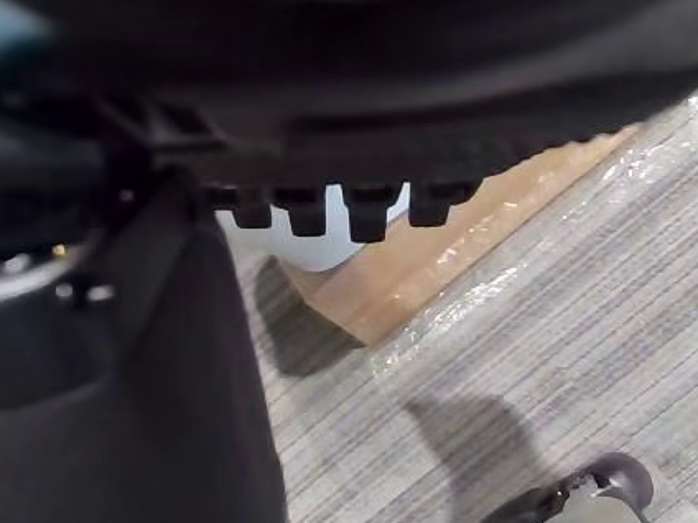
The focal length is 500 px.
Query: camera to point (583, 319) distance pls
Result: Point (583, 319) lies at roughly 0.59 metres from the camera.
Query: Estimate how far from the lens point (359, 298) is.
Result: Seen from the camera, point (359, 298) lies at a depth of 0.63 metres.
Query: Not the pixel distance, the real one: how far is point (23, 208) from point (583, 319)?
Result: A string stretched from point (23, 208) to point (583, 319) would measure 0.62 metres.
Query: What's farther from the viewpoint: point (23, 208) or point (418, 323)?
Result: As for point (23, 208) and point (418, 323), the farther away is point (418, 323).
